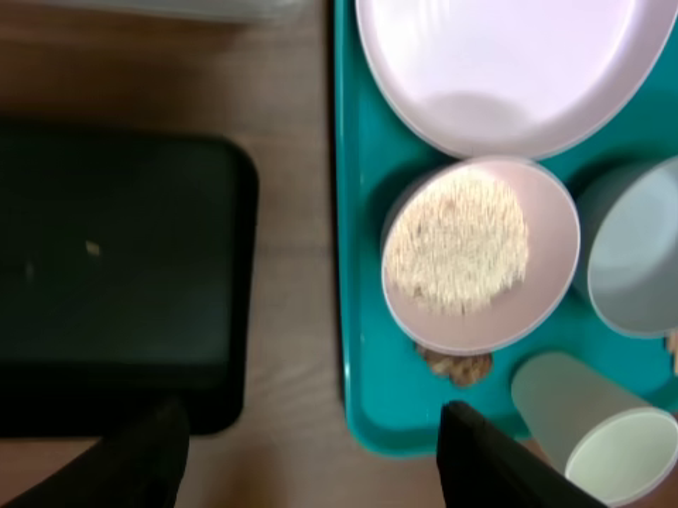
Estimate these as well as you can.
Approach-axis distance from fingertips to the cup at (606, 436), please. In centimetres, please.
Roughly 13.1 cm ahead of the tips.
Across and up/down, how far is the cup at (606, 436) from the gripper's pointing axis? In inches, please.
It's 7.1 in to the right and 5.9 in down in the gripper's frame.
